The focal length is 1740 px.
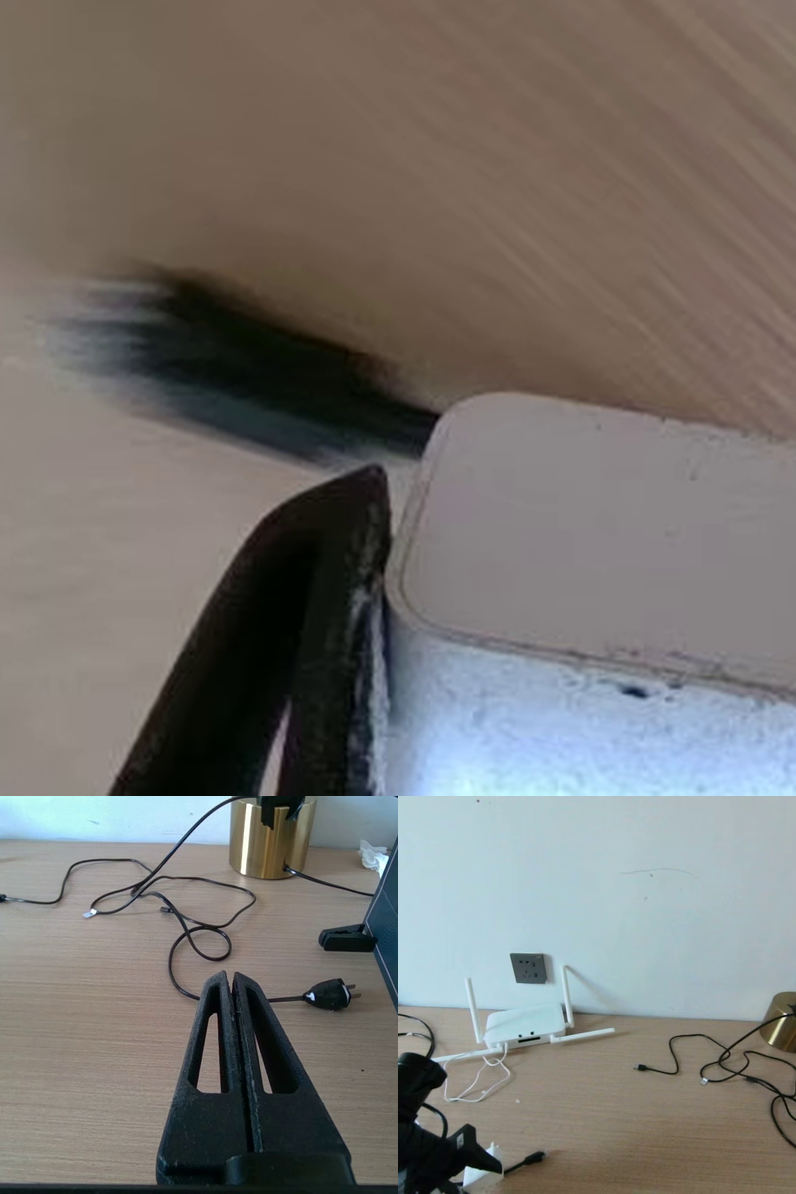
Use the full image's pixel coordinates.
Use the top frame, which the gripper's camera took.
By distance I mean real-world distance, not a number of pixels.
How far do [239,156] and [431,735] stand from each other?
0.074 meters

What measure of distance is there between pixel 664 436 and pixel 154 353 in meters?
0.077

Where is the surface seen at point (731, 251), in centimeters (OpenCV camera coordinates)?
(2.8, -1.2, 14.8)

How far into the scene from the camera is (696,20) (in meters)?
0.142

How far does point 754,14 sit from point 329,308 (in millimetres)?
53

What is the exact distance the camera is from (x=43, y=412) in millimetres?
199

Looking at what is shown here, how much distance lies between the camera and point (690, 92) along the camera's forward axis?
0.475 ft

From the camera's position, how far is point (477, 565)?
0.382 feet

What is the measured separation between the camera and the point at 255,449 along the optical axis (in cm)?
18.5

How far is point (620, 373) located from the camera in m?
0.158

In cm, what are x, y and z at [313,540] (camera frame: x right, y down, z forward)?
(-0.5, 1.0, 11.8)

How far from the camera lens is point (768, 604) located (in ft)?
0.371

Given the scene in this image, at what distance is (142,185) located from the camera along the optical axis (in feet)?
0.589
